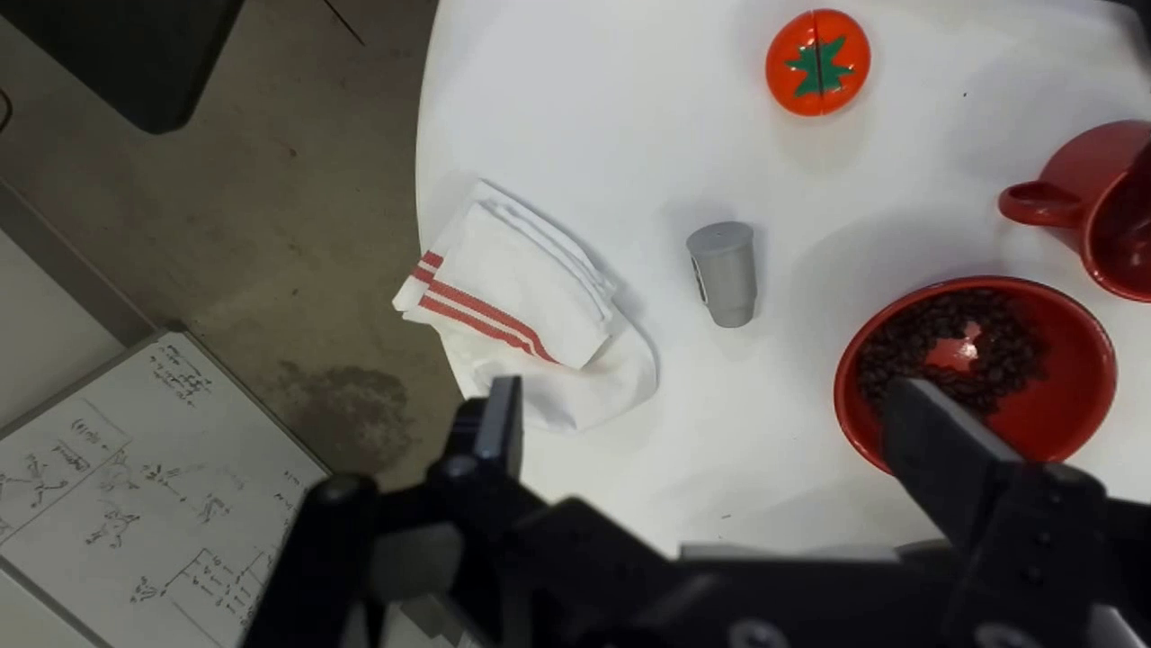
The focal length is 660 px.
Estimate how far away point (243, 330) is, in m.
1.701
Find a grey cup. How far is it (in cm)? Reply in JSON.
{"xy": [726, 274], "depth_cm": 45.2}
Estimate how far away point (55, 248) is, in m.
1.686
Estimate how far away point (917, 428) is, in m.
0.143
